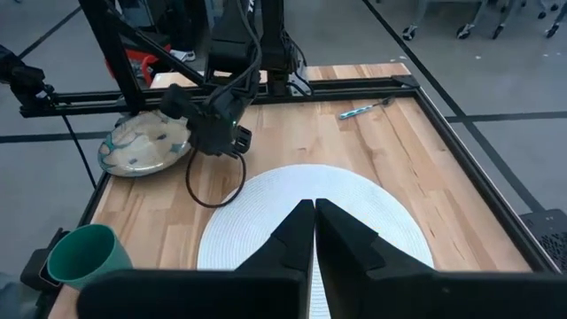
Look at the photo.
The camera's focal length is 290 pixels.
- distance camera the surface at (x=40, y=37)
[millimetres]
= 2885
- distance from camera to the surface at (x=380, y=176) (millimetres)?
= 582
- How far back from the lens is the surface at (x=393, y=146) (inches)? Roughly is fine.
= 25
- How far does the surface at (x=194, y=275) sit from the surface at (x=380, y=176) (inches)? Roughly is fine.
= 23
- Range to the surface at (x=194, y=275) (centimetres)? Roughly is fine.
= 3
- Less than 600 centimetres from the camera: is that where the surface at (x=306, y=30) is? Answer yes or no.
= yes
